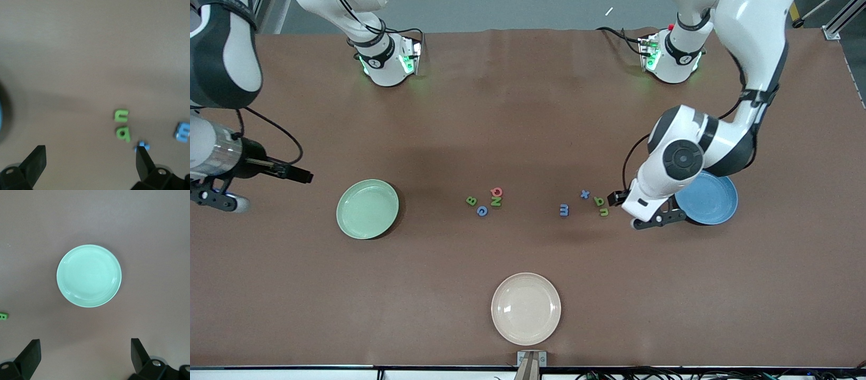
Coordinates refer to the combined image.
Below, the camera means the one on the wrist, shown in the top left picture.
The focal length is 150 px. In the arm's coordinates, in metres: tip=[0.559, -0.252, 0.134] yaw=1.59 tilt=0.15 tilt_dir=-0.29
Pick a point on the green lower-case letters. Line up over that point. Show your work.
Green lower-case letters: pixel (126, 131)
Going straight down, the gripper lands at: (98, 112)
Error right in the image ≈ 0.054 m
Error up in the image ≈ -0.037 m
Image right, in the arm's axes = (cos(yaw), sin(yaw)) = (cos(1.59), sin(1.59)) = (-0.019, 1.000)
Image up, in the arm's axes = (-sin(yaw), cos(yaw)) = (-1.000, -0.019)
Move = error right · image right + error up · image up = 0.054 · (-0.019, 1.000) + (-0.037) · (-1.000, -0.019) = (0.036, 0.055) m
Goal = tip + move = (0.559, -0.252) + (0.036, 0.055) = (0.595, -0.197) m
Distance to move = √(0.036² + 0.055²) = 0.066 m
Lined up already (within 0.02 m)? 0.066 ≥ 0.02, so no
